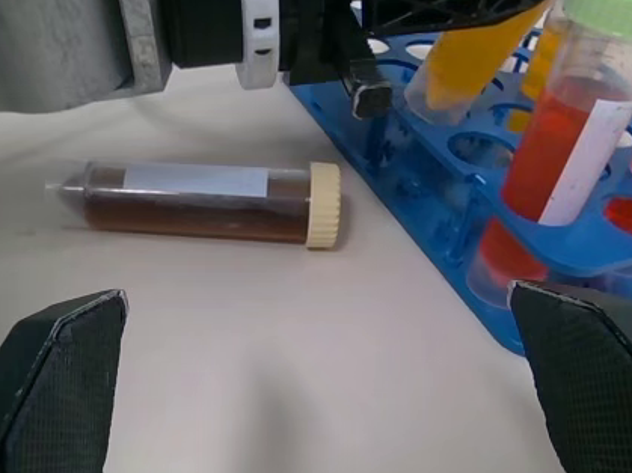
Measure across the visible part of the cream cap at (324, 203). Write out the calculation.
True size ~ 3.4 cm
Edge pixels: (322, 249), (327, 164)
Apparent size = sqrt((327 - 322)**2 + (249 - 164)**2) = 85 px
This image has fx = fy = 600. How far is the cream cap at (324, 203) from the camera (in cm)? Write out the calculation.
Distance from the camera = focal length * true size / apparent size = 600 * 3.4 / 85 = 24.0 cm
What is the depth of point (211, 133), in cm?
29.6
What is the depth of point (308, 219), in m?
0.229
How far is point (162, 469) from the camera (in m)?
0.164
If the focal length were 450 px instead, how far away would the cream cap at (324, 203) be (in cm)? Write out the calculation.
Distance from the camera = focal length * true size / apparent size = 450 * 3.4 / 85 = 18.0 cm
